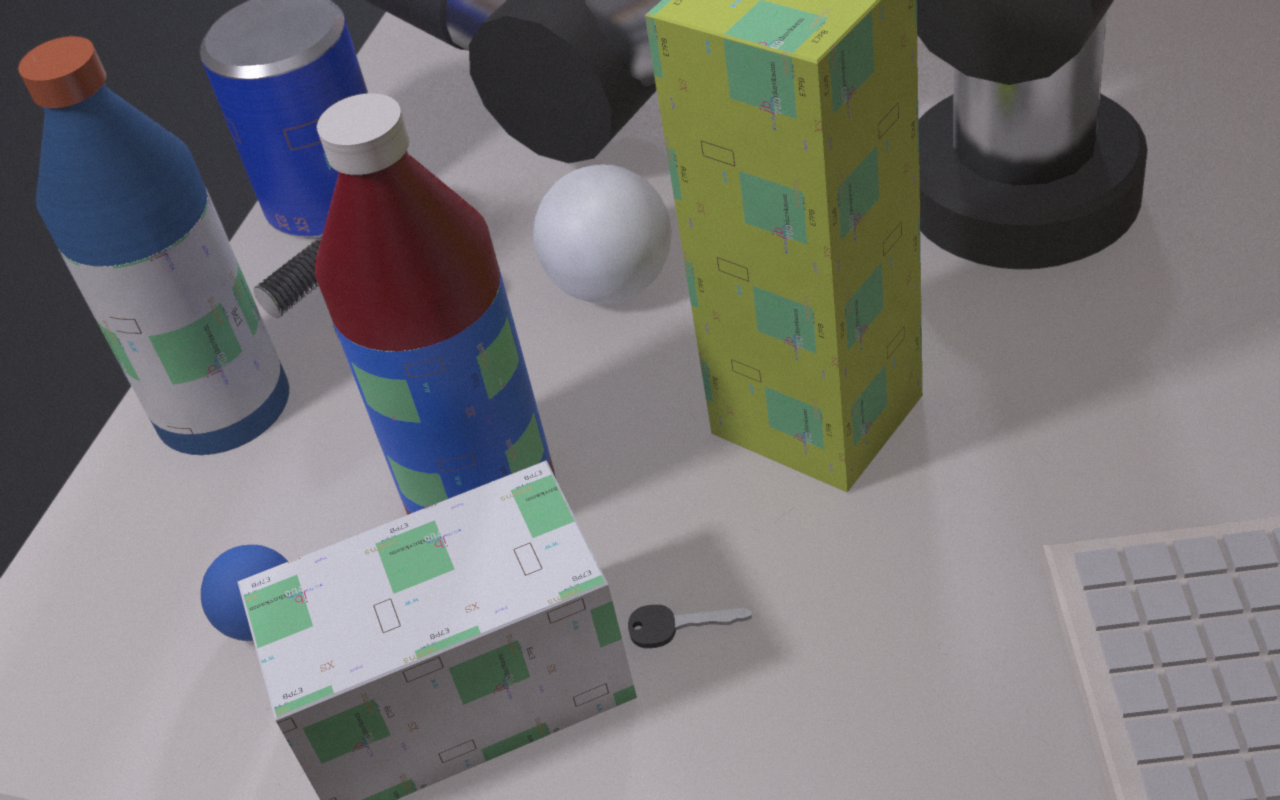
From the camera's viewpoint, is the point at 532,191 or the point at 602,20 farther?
the point at 532,191

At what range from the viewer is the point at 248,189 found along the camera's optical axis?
2032 mm

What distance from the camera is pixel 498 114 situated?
0.819 m

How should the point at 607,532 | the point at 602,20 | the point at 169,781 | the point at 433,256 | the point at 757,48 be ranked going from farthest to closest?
the point at 602,20 > the point at 607,532 > the point at 169,781 > the point at 433,256 > the point at 757,48

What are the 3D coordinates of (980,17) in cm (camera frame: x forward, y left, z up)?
(66.3, -14.4, 16.2)

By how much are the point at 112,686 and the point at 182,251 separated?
0.184 metres

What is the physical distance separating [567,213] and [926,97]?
0.784 ft

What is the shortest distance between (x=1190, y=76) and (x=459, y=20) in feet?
1.273

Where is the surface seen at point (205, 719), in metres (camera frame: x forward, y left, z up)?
(0.630, 0.175, -0.129)

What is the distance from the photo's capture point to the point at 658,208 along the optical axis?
0.738m

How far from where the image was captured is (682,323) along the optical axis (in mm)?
752

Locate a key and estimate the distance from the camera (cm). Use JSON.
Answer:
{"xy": [667, 623], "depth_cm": 62.7}

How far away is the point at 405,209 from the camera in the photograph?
1.843ft

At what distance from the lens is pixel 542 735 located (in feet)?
1.969

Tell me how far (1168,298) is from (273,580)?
16.51 inches

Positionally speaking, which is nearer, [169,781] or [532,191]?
[169,781]

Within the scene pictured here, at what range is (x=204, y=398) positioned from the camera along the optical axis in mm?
710

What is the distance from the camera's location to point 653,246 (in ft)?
2.407
